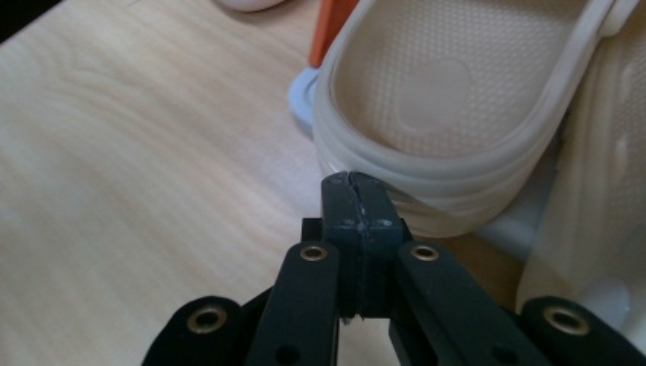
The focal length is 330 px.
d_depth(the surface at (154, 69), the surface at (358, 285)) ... 0.149 m
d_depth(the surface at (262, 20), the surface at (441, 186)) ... 0.145 m
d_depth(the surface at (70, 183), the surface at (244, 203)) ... 0.027 m
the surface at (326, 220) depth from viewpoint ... 0.081 m
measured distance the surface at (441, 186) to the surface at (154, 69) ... 0.219 m
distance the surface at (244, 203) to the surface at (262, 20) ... 0.140 m
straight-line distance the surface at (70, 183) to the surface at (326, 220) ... 0.188 m
